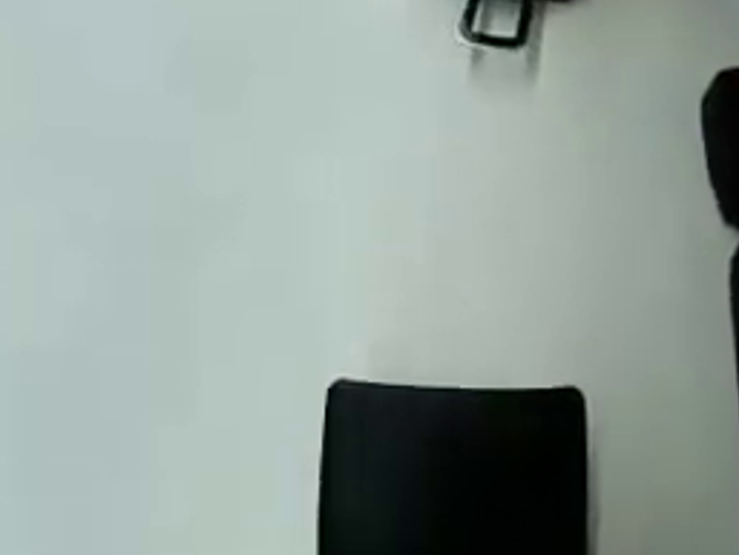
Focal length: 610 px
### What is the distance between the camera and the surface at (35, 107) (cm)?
20.7cm

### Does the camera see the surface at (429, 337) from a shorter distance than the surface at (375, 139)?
Yes

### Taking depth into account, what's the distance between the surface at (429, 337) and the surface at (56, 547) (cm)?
11.7cm

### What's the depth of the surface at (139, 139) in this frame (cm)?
19.1cm

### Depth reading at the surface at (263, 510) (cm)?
13.8cm

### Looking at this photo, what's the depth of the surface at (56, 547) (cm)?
13.9cm

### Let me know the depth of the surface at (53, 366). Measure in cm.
16.1cm

